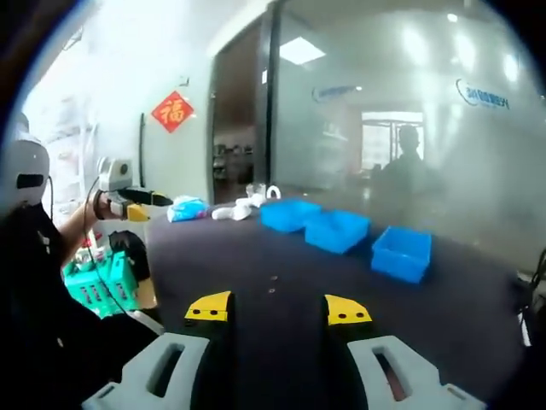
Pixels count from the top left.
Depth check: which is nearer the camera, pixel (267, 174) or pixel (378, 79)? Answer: pixel (378, 79)
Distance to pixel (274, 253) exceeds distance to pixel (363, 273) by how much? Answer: 8.4 cm
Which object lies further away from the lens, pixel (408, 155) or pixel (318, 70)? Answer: pixel (318, 70)
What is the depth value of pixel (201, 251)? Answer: 37.9 cm
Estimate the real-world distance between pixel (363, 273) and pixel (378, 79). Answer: 68.3 cm
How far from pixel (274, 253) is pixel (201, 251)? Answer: 16.7 cm
